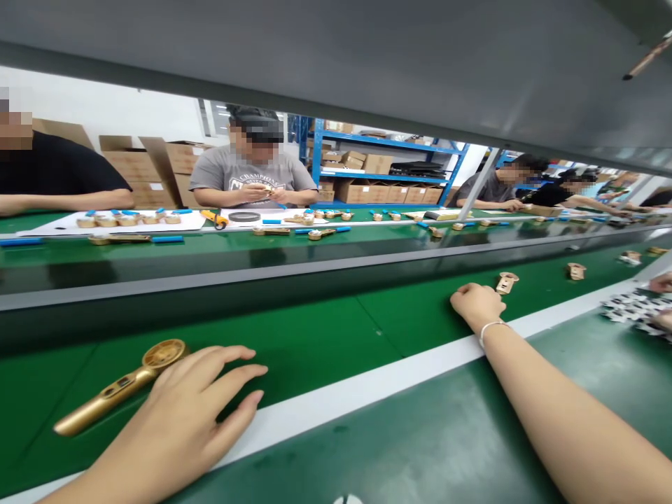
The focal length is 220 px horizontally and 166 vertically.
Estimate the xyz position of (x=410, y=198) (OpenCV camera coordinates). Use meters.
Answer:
(1.045, -0.986, 2.965)

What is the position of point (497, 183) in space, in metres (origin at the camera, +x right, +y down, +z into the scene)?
(1.264, -0.708, 1.635)

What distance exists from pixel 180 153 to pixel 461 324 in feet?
7.698

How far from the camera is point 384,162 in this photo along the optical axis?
8.068ft

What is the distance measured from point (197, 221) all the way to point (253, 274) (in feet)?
1.557

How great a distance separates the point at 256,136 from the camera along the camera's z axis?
95.2 cm

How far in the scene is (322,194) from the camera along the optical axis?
2.597m

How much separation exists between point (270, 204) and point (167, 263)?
592mm

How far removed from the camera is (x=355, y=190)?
2513mm

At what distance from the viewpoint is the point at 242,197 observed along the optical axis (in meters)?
0.887

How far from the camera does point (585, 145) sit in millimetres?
1179

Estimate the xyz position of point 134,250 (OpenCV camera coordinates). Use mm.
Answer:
(-555, -6, 623)

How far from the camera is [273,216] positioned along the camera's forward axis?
889 millimetres

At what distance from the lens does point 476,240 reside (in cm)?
176.8

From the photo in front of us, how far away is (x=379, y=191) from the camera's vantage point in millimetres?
2665
